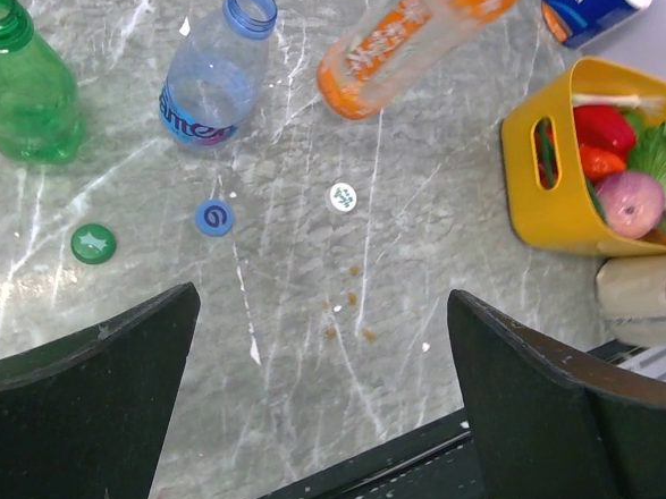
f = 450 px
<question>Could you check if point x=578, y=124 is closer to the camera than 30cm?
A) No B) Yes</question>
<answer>A) No</answer>
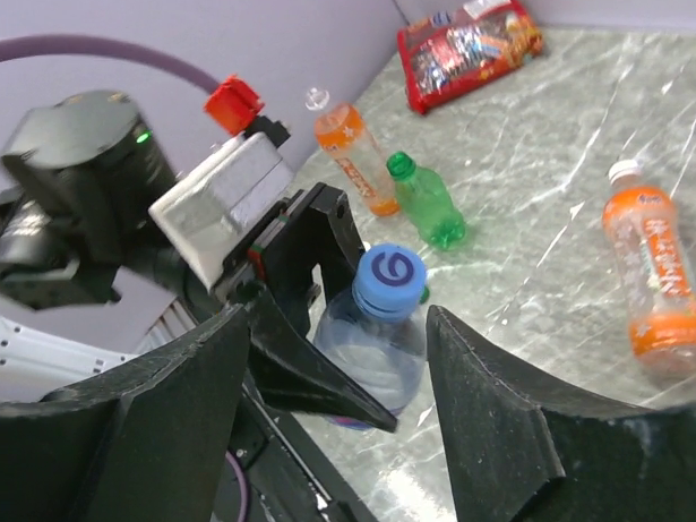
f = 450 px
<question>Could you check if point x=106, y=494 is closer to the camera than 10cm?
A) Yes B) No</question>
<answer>A) Yes</answer>
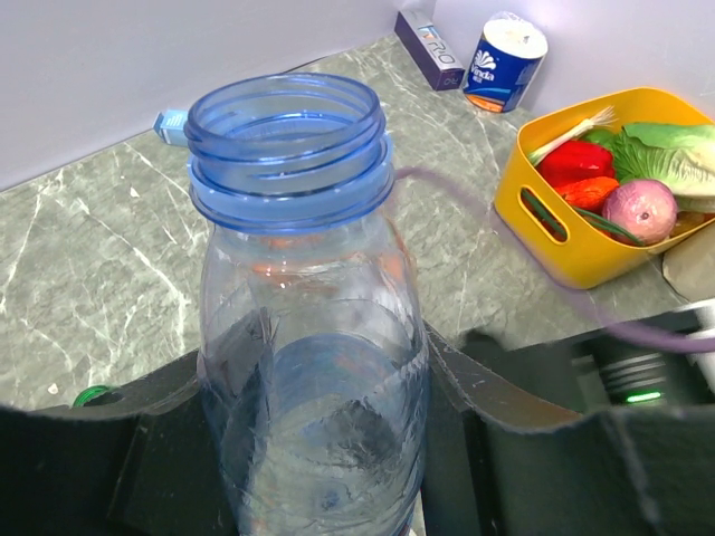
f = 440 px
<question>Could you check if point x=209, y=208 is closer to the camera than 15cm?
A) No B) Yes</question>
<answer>B) Yes</answer>
